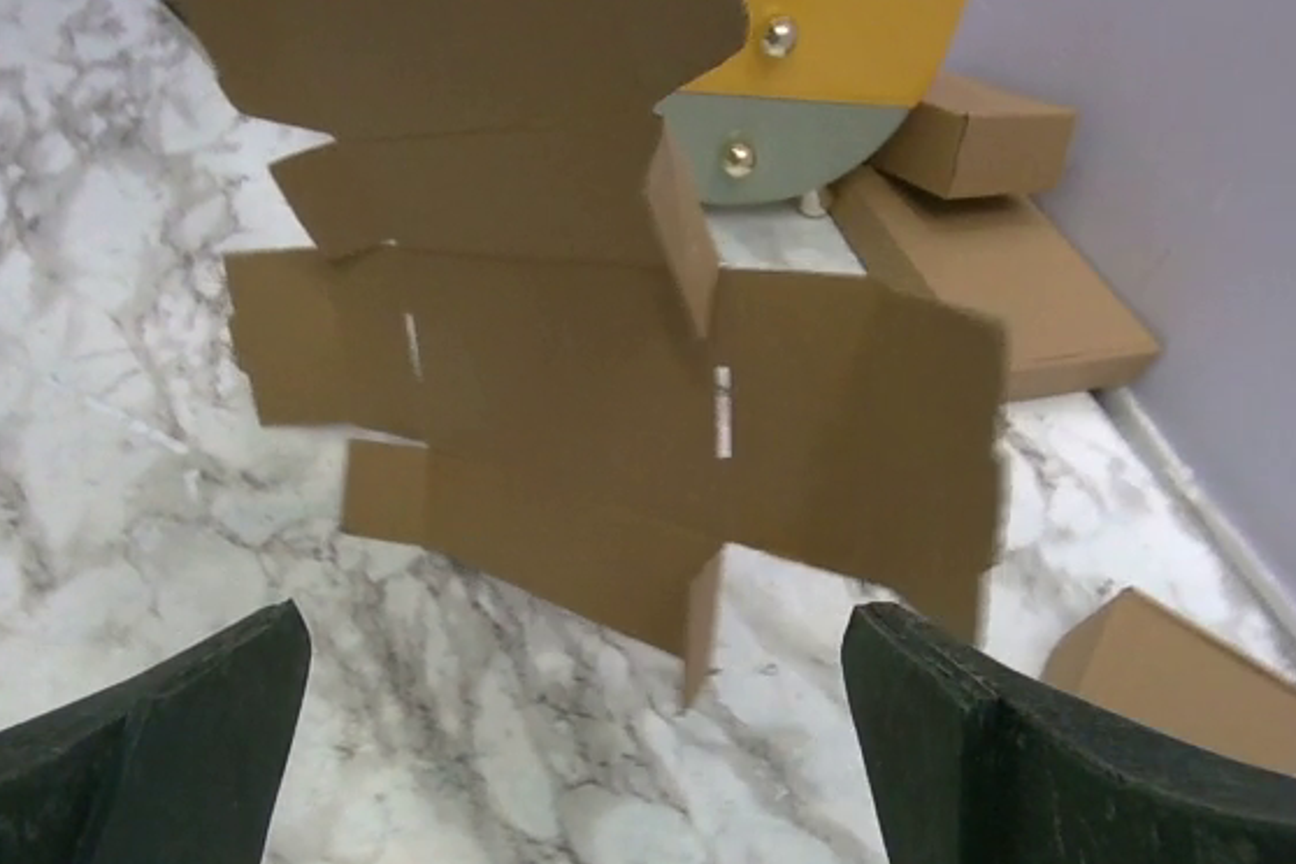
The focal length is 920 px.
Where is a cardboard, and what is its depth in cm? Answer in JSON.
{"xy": [990, 254], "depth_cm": 59.6}
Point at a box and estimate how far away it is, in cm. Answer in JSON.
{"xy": [974, 142], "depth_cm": 56.2}
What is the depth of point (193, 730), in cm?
10.7
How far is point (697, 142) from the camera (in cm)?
56.5
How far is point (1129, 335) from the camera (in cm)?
57.1
